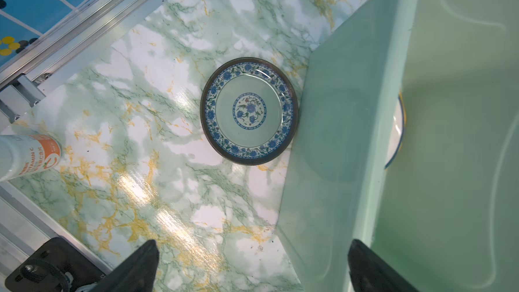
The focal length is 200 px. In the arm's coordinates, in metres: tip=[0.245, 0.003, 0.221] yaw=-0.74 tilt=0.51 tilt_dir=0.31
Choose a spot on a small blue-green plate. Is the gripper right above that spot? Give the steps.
Small blue-green plate: pixel (249, 110)
Going straight down, the gripper lands at: (212, 170)
Error right in the picture ≈ 0.059 m
Error up in the picture ≈ 0.088 m
Picture right, in the arm's axes = (cos(yaw), sin(yaw)) = (cos(-0.74), sin(-0.74)) = (0.738, -0.674)
Picture up, in the arm's axes = (-sin(yaw), cos(yaw)) = (0.674, 0.738)
Move = error right × picture right + error up × picture up = 0.059 × (0.738, -0.674) + 0.088 × (0.674, 0.738) = (0.103, 0.025) m
Goal = tip + move = (0.245, 0.003) + (0.103, 0.025) = (0.348, 0.028) m
Distance to move = √(0.103² + 0.025²) = 0.106 m
Lined up (within 0.02 m)? 0.106 ≥ 0.02, so no
